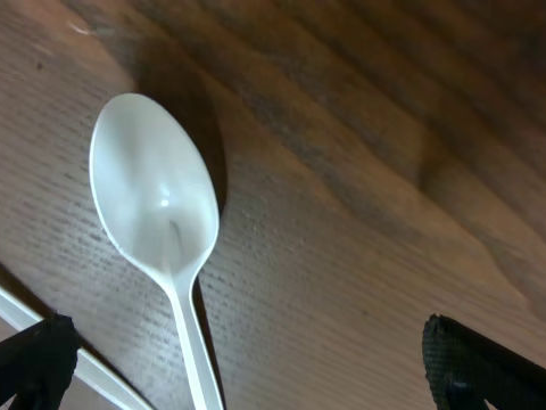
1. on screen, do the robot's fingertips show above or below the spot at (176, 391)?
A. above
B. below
A.
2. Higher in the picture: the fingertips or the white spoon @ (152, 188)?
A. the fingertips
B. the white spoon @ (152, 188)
B.
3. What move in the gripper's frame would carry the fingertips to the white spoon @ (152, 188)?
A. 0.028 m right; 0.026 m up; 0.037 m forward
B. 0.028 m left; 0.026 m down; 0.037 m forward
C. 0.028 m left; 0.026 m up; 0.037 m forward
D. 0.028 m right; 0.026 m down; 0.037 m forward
C.
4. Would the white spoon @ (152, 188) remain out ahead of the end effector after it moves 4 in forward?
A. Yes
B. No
B.
